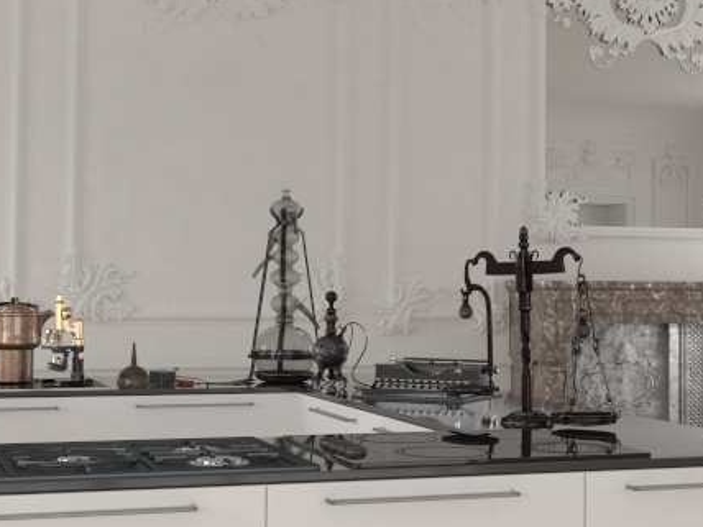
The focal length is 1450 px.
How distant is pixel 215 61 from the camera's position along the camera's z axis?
7.66 m

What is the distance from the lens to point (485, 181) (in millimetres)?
8124

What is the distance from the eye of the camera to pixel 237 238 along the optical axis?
769 cm

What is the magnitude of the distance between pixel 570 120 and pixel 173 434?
4.33 meters

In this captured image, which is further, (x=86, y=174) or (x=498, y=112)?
(x=498, y=112)

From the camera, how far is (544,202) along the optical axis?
821cm

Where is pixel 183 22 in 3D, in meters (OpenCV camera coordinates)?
(-0.88, -1.27, 7.61)

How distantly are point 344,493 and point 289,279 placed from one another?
7.53 ft

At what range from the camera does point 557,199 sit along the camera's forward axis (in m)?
8.26

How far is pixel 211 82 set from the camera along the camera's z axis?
25.1ft

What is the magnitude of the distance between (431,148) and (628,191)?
125 cm

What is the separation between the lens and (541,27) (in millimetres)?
8211

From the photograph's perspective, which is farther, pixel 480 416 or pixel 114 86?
pixel 114 86

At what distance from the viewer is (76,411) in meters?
4.52

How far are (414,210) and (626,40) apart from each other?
1664 millimetres

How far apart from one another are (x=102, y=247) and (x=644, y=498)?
16.5 feet

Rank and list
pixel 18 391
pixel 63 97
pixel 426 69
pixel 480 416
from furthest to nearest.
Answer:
pixel 426 69 > pixel 63 97 > pixel 18 391 > pixel 480 416

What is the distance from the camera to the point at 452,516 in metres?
2.72

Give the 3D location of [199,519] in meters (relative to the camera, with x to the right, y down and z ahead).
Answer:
(-0.27, 0.45, 2.57)

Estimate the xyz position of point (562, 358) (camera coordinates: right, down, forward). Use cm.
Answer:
(113, 51, 776)

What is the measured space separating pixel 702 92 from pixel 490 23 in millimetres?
1421

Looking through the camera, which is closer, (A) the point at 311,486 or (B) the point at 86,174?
(A) the point at 311,486

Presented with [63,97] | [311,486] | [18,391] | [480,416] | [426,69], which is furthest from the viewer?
[426,69]
